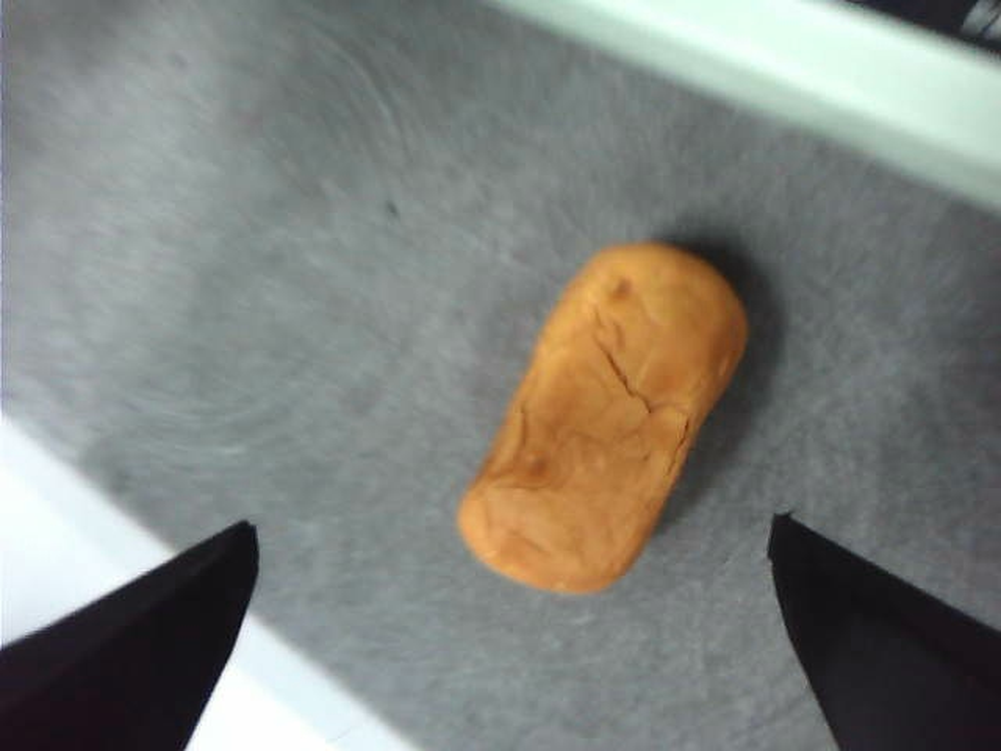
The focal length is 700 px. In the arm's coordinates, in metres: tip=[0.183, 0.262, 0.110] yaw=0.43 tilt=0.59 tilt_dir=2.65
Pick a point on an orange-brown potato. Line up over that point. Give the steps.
Orange-brown potato: at (637, 352)
Going straight down, the gripper lands at: (585, 518)
Offset right in the image ~ 0.012 m
Offset up in the image ~ 0.038 m
Image right, in the arm's axes = (cos(yaw), sin(yaw)) = (cos(0.43), sin(0.43)) = (0.909, 0.417)
Image up, in the arm's axes = (-sin(yaw), cos(yaw)) = (-0.417, 0.909)
Move = offset right * image right + offset up * image up = 0.012 * (0.909, 0.417) + 0.038 * (-0.417, 0.909) = (-0.005, 0.040) m
New position = tip + move = (0.183, 0.262) + (-0.005, 0.040) = (0.178, 0.302) m
Length of the move = sqrt((-0.005)**2 + 0.040**2) = 0.040 m
Lined up already (within 0.02 m)? 0.040 >= 0.02, so no
